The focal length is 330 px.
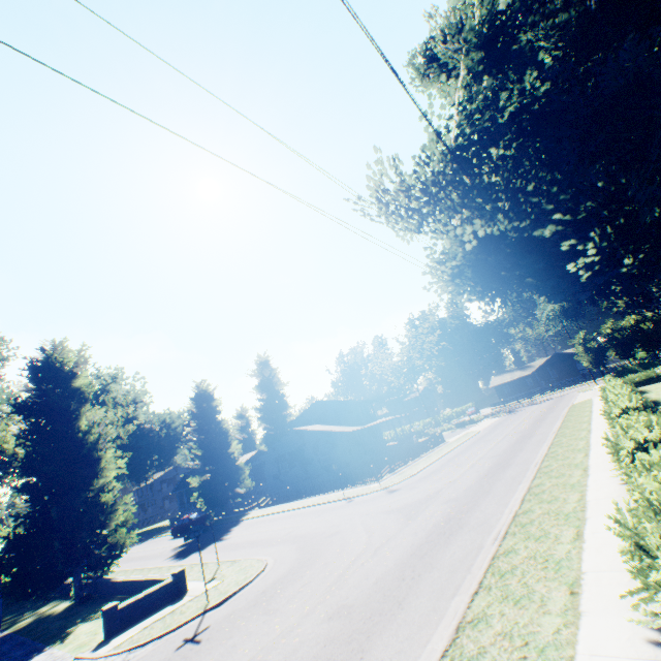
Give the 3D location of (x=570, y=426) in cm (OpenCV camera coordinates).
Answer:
(1568, 624, 2158)

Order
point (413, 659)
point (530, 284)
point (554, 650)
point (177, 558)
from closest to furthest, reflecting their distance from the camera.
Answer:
point (554, 650)
point (413, 659)
point (530, 284)
point (177, 558)

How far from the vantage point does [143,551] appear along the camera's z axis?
31.6 meters

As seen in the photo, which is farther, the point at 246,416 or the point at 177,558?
the point at 246,416

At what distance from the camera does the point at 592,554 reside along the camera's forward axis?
6.87m

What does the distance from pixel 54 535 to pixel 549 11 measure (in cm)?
3036

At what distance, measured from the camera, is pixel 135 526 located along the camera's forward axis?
224 feet

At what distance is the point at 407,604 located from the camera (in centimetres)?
750

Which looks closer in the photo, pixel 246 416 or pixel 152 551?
pixel 152 551

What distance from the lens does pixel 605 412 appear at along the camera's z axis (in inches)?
666

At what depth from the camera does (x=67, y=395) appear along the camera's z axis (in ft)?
71.8

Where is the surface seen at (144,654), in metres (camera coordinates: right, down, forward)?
(-5.30, 9.21, 9.40)

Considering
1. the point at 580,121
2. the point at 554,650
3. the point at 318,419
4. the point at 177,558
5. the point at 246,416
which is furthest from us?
the point at 246,416

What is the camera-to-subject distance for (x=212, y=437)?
1507 inches

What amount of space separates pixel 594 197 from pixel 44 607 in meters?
35.1

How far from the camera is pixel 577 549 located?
7.18 m

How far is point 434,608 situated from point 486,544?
3.00 metres

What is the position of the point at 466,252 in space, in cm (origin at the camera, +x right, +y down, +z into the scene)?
(729, -419, 1775)

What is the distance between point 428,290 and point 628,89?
12832 mm

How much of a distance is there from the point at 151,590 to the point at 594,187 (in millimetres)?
22264

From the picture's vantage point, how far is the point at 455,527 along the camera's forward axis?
11133mm

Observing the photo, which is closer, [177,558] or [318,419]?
[177,558]

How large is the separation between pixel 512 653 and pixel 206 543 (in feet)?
81.1
